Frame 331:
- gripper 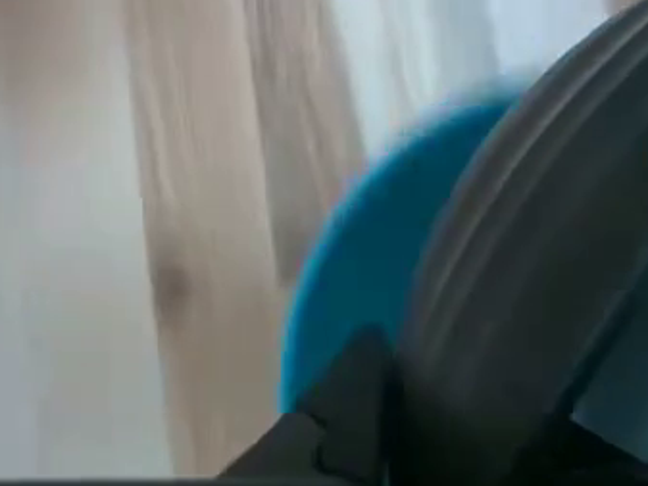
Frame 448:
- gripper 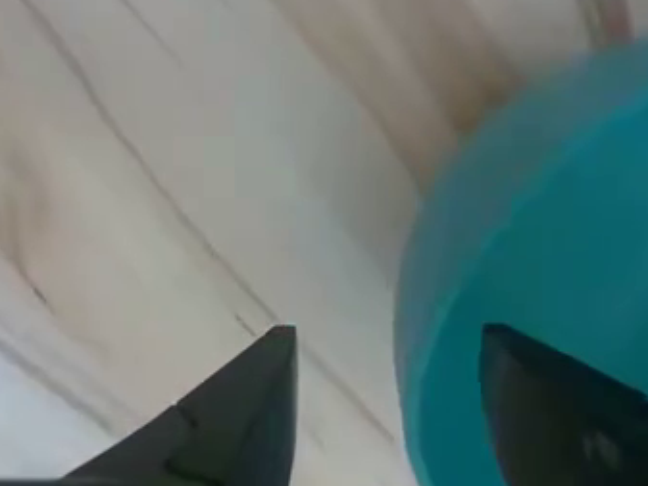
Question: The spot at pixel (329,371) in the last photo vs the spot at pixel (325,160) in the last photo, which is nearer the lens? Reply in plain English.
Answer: The spot at pixel (325,160) in the last photo.

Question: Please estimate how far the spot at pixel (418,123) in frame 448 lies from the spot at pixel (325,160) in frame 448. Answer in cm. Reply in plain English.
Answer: It comes to 2.9 cm.

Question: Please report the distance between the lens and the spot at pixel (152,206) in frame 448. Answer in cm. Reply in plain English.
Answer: Depth: 17.8 cm.

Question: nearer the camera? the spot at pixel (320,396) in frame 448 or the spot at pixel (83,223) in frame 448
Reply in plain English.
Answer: That's the spot at pixel (83,223) in frame 448.

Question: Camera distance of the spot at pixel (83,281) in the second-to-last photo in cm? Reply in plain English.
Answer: Looks like 21.2 cm.

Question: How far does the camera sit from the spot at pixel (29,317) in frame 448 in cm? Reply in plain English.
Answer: Somewhere near 18.8 cm.

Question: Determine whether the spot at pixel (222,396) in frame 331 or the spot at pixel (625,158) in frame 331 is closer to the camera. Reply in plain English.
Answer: That would be the spot at pixel (625,158) in frame 331.

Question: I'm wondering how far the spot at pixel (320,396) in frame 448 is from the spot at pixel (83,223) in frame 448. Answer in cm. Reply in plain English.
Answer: It's about 10.3 cm.

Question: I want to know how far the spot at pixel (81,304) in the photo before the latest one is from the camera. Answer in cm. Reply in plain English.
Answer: The camera is 21.2 cm from the spot at pixel (81,304) in the photo before the latest one.

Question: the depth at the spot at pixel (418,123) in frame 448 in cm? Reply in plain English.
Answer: Maybe 18.1 cm.

